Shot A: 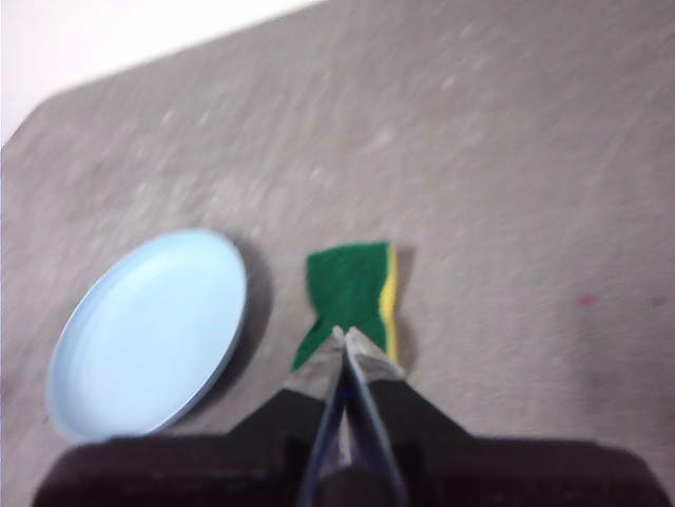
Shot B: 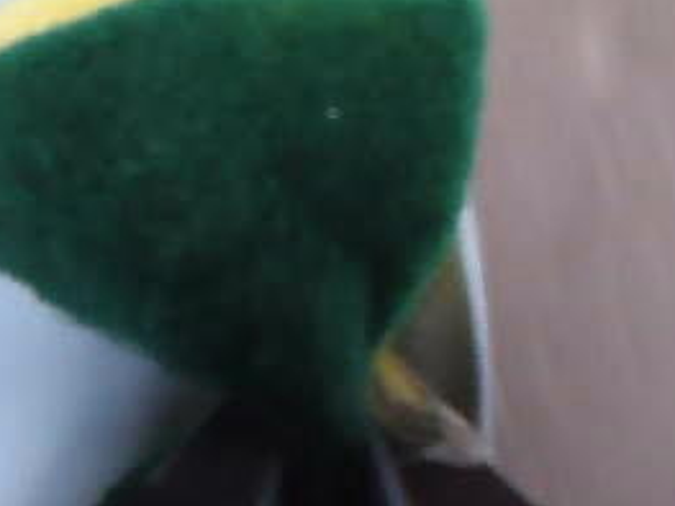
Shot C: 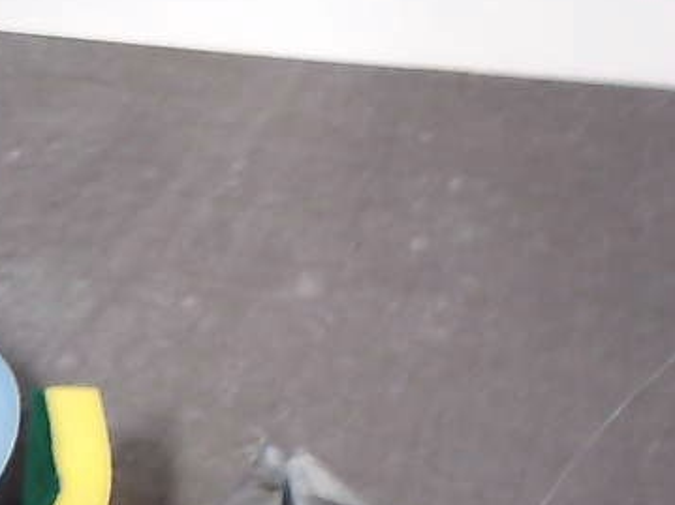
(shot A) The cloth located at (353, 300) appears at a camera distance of 12.7 inches.
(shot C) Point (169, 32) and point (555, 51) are 14.2 inches apart.
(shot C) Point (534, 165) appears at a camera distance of 25.8 inches.
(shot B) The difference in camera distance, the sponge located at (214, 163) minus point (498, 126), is -10.2 inches.
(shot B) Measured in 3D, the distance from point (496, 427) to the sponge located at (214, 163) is 9.2 inches.
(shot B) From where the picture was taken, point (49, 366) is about 8.1 inches away.
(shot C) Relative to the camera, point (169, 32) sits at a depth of 32.9 inches.
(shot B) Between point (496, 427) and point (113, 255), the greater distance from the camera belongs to point (496, 427).
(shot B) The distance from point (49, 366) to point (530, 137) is 8.4 inches.
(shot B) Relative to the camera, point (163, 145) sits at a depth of 4.5 inches.
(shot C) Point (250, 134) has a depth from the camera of 27.4 inches.
